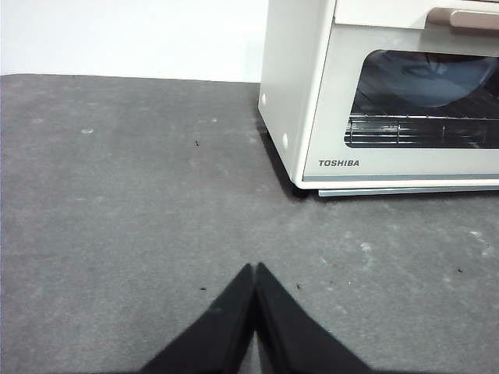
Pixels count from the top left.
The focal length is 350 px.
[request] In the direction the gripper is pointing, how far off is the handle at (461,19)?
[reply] 0.173 m
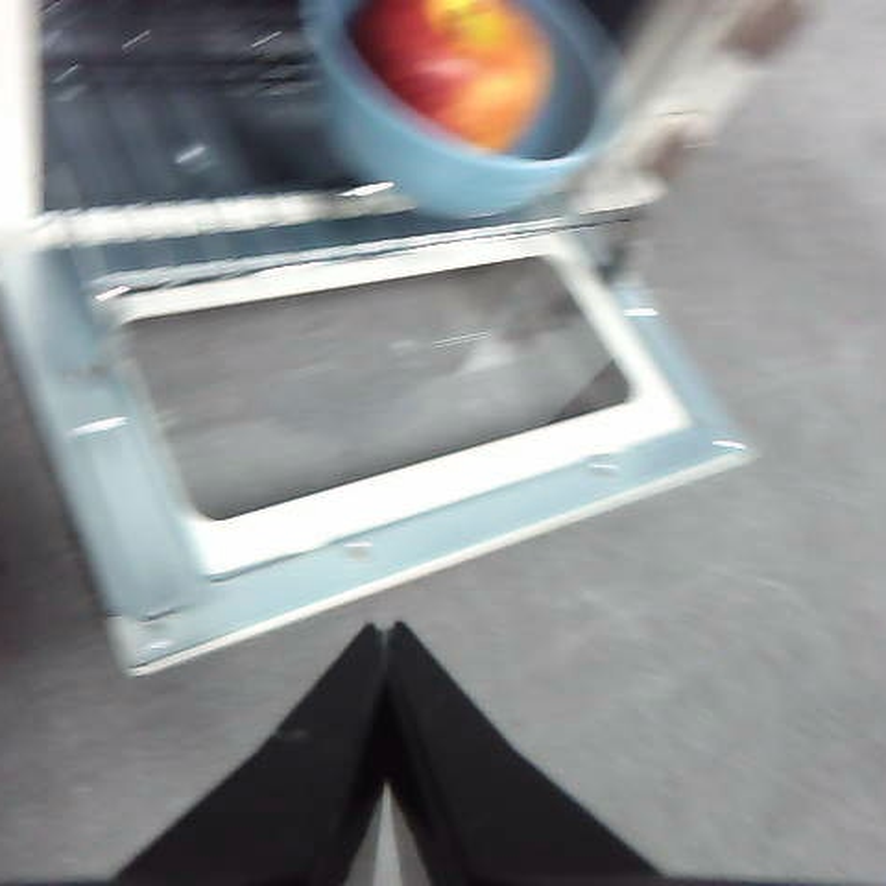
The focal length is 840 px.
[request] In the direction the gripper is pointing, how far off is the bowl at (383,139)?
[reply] 0.239 m
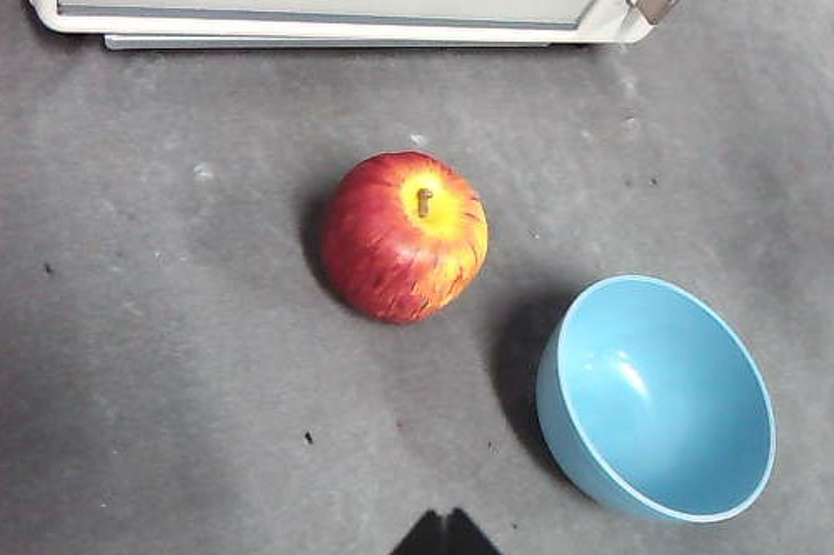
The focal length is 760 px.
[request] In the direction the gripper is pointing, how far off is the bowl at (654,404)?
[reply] 0.267 m
